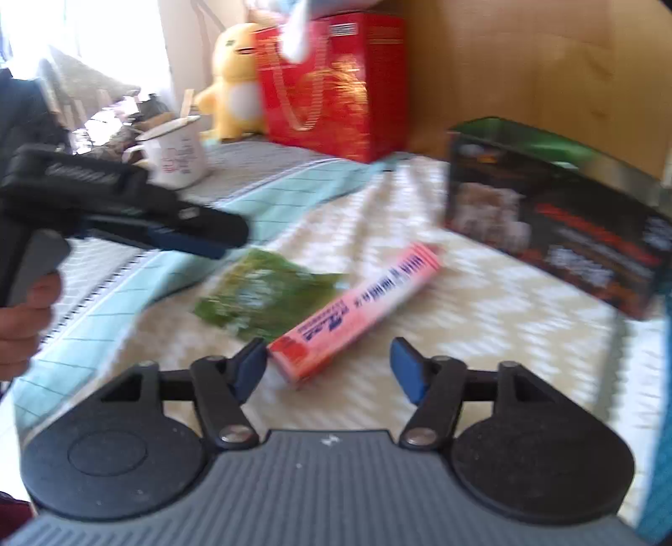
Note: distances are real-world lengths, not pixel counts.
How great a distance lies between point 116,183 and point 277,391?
12.7cm

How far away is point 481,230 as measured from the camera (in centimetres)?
23.0

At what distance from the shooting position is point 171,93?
608 mm

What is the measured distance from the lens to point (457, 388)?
0.07 meters

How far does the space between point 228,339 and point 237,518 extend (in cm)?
15.6

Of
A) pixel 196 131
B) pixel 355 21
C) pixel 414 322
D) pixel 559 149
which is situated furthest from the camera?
pixel 196 131

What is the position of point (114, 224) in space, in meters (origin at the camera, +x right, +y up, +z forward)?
(-0.106, 0.024, 0.127)

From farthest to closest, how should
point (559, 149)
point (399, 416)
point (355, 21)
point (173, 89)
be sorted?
point (173, 89) → point (355, 21) → point (559, 149) → point (399, 416)

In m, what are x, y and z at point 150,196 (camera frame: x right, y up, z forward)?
(-0.076, 0.033, 0.115)

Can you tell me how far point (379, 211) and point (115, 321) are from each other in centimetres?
25.0

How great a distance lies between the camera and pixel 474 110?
0.34 m

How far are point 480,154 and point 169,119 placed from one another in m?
0.74

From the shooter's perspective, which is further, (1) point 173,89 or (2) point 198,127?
(1) point 173,89

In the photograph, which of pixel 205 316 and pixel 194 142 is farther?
pixel 194 142

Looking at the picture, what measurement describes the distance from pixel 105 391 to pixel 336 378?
118 millimetres

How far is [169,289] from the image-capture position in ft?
0.70

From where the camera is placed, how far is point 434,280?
20.7 cm

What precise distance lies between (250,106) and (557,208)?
471mm

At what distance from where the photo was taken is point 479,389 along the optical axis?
0.08 meters

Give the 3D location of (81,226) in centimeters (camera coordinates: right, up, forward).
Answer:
(-12.2, 2.3, 11.7)

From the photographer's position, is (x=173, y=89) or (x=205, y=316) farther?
(x=173, y=89)

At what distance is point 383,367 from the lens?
0.527 feet

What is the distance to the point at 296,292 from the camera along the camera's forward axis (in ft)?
0.65
